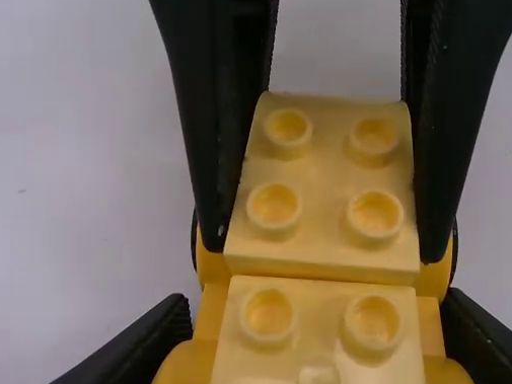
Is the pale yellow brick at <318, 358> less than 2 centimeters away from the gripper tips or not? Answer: no
